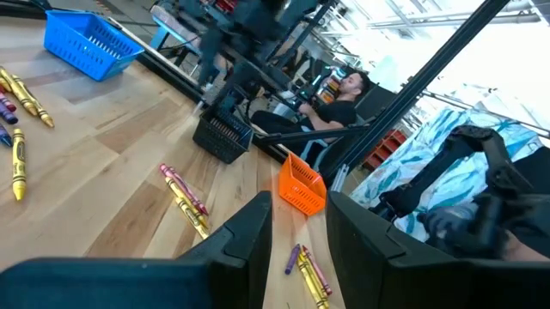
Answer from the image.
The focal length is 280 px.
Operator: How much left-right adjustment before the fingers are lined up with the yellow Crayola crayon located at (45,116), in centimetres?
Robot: left: 28.2 cm
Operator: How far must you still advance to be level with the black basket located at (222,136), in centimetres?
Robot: 41.2 cm
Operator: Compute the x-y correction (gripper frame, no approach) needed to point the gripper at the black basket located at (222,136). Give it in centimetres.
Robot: left: 11.6 cm, then down: 8.8 cm
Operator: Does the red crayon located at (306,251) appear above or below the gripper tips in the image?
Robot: below
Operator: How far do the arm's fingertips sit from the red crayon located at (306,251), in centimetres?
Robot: 40.3 cm
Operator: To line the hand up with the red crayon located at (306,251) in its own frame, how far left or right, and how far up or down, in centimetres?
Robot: right: 3.9 cm, then down: 26.5 cm
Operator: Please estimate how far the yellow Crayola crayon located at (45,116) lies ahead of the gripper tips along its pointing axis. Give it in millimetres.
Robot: 220 mm
